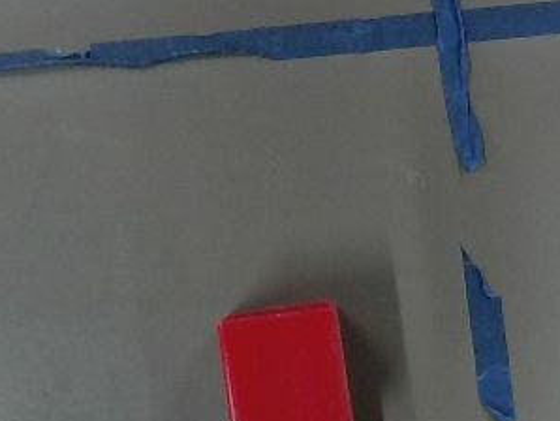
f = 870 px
What's the depth to point (273, 70) (mm)? Tell me briefly.
Answer: Looking through the camera, point (273, 70) is about 260 mm away.
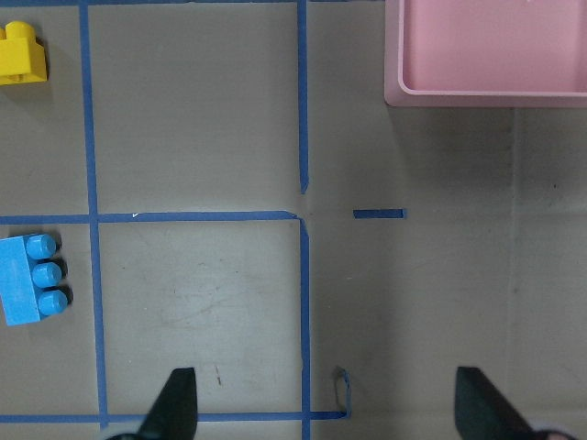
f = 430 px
What's the depth to point (255, 405) (mm)? Tell me briefly.
Answer: Looking through the camera, point (255, 405) is about 503 mm away.
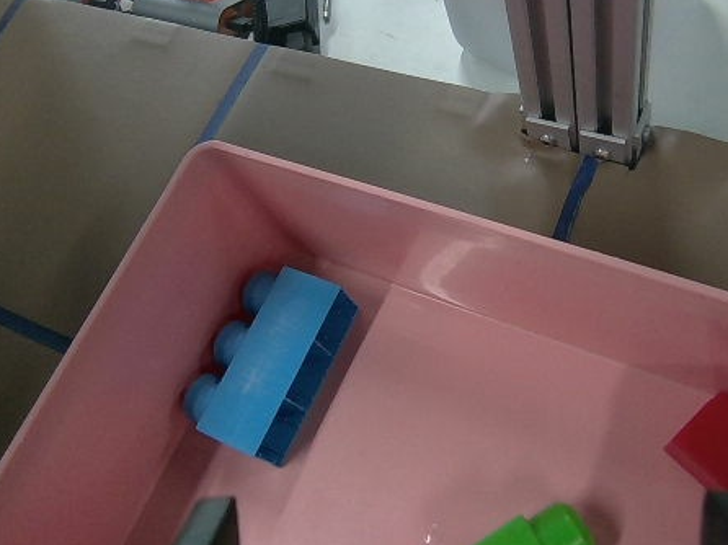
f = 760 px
What's the depth to point (302, 185) (mm)? Tell me briefly.
Answer: Looking through the camera, point (302, 185) is about 356 mm away.
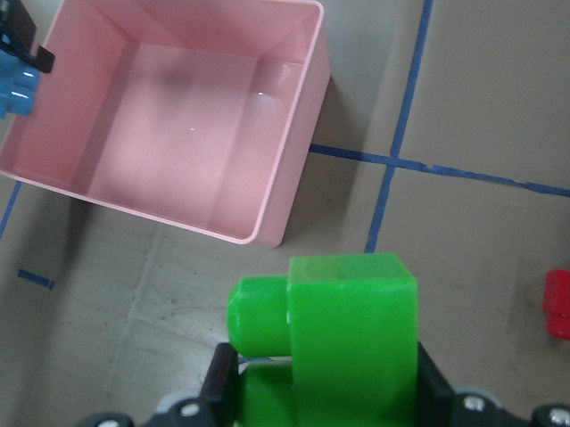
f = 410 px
What's the depth to point (432, 322) (mm)? Tell me briefly.
Answer: Looking through the camera, point (432, 322) is about 400 mm away.
